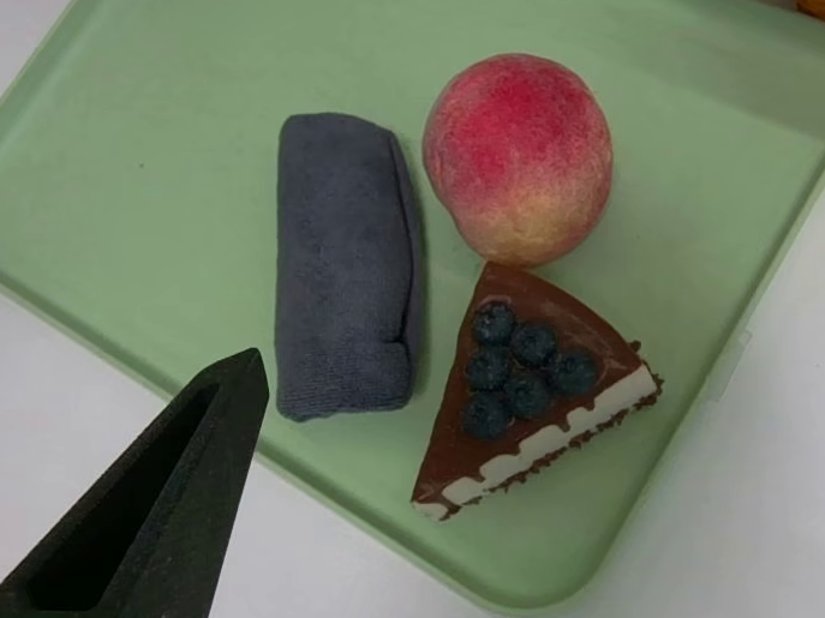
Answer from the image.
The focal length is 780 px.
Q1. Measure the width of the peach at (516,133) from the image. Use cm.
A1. ~6.6 centimeters.

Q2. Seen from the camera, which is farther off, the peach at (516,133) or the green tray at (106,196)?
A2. The green tray.

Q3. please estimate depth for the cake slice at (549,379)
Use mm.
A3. ~262 millimeters.

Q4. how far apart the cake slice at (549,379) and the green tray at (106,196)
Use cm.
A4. ~25.7 centimeters.

